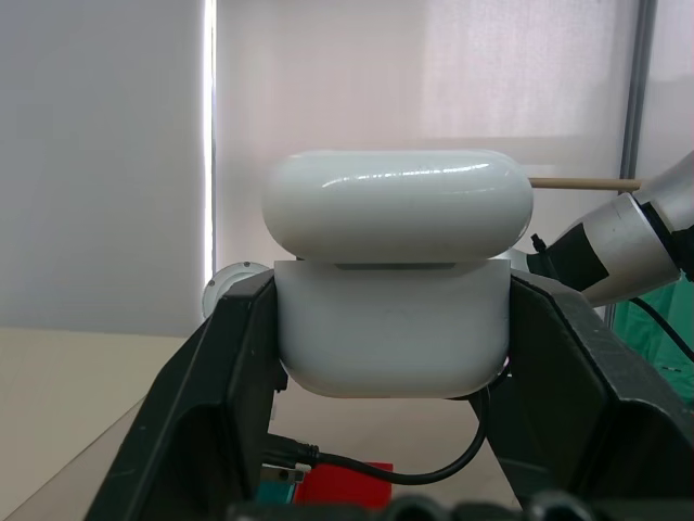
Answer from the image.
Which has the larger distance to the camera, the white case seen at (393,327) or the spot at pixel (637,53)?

the spot at pixel (637,53)

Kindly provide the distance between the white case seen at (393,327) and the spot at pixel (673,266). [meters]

About 0.26 m, straight-line.

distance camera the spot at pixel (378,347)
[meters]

Somewhere near 0.09 m.

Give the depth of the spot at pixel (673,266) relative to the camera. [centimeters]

26 cm, roughly.

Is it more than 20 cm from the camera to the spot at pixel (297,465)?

Yes

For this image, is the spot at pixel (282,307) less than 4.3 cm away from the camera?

No

